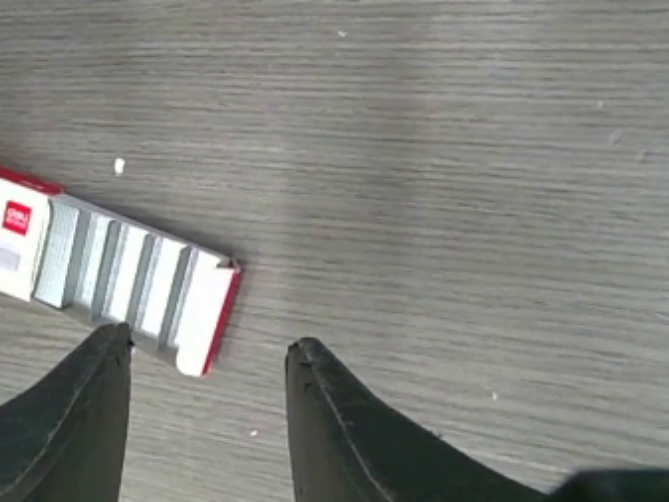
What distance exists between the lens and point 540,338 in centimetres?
22.4

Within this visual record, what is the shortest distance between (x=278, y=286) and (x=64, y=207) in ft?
0.245

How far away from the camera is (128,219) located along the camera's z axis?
0.248m

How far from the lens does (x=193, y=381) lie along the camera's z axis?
254 mm

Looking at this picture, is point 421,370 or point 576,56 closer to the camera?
point 576,56

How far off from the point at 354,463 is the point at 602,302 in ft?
0.493

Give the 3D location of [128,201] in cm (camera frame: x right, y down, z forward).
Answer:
(-6.7, -1.6, 24.7)

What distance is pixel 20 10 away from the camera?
242 mm

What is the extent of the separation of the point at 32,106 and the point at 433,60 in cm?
13.1

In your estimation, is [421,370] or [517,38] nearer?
[517,38]

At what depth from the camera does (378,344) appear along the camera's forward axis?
0.236 metres

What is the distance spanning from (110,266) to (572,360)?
0.143m

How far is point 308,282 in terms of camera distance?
23.7 centimetres

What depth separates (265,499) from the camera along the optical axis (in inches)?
10.07

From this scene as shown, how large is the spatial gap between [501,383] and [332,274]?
0.187ft

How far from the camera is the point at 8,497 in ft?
0.219

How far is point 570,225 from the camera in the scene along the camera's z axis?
217 mm

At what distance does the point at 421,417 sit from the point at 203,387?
0.232 feet

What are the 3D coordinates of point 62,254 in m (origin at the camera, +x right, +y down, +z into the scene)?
(-0.089, 0.001, 0.247)

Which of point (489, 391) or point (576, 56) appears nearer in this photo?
point (576, 56)

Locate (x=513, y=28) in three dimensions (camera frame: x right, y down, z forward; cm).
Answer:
(4.5, -5.8, 21.0)
